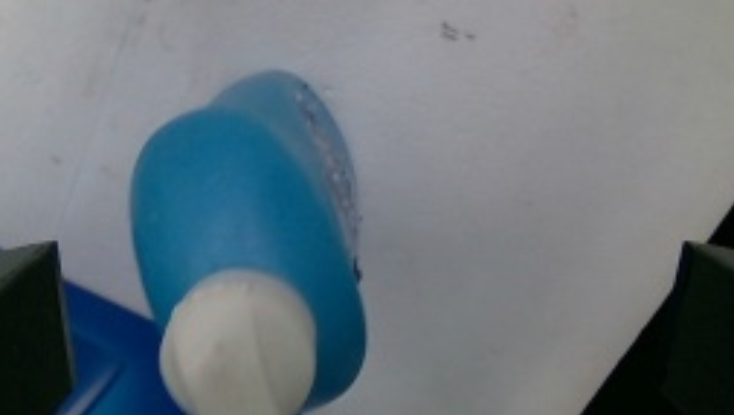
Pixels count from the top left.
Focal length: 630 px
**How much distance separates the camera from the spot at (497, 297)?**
About 33.7 cm.

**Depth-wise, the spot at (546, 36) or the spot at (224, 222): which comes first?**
The spot at (224, 222).

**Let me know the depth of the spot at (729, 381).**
About 9.0 cm.

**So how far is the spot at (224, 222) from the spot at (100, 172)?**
About 20.1 cm.

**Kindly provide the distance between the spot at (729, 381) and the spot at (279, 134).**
About 11.5 cm.

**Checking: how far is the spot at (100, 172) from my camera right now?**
About 31.3 cm.

